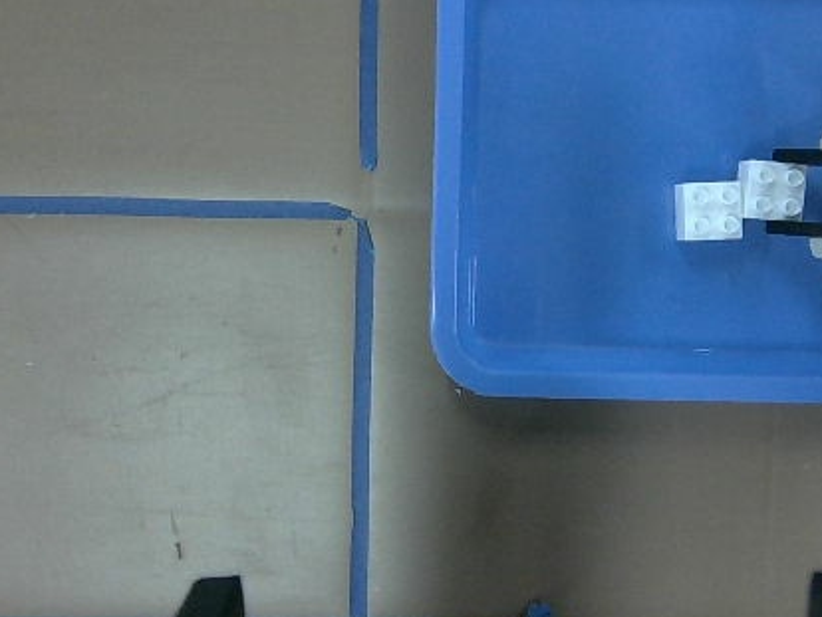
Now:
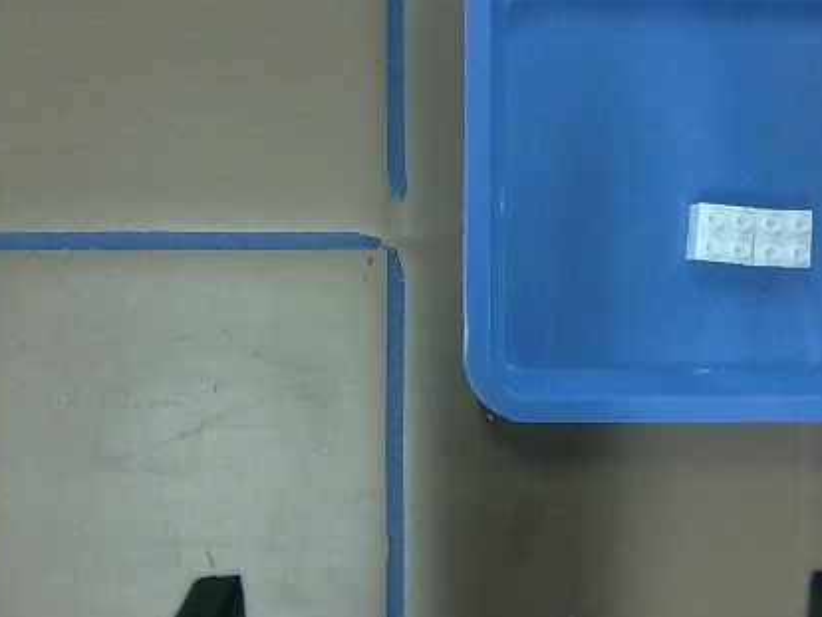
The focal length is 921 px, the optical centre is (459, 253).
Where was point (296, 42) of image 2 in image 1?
[270, 9]
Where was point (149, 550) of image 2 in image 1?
[114, 516]
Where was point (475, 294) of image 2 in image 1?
[443, 266]
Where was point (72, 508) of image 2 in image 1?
[37, 473]
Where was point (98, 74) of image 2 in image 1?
[69, 37]
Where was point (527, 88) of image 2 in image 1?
[502, 59]
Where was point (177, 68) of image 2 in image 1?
[149, 33]
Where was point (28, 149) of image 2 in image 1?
out of view
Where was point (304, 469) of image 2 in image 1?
[271, 439]
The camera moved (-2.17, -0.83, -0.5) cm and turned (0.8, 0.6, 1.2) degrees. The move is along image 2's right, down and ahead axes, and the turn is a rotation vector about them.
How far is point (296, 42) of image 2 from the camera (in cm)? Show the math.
Match in image 1: (270, 9)
Lens distortion: small
Corrected for the turn = (270, 9) rotated by (-0.8, -0.6, -1.2) degrees = (256, 26)
Disparity in x = 256 - 296 = -40 px
Pixels from centre = 256 - 459 = -203 px
Depth = (focal length * move right - pixels from centre * move ahead) / disparity = (921 * (-2.17) - (-203) * (-0.5)) / (-40) = (-1998.57 - 101.5) / (-40) = -2100.07 / (-40) = 52.5 cm
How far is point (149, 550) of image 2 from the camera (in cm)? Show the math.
Match in image 1: (114, 516)
Lens distortion: small
Corrected for the turn = (114, 516) rotated by (-0.8, -0.6, -1.2) degrees = (107, 538)
Disparity in x = 107 - 149 = -42 px
Pixels from centre = 107 - 459 = -352 px
Depth = (focal length * move right - pixels from centre * move ahead) / disparity = (921 * (-2.17) - (-352) * (-0.5)) / (-42) = (-1998.57 - 176) / (-42) = -2174.57 / (-42) = 51.8 cm
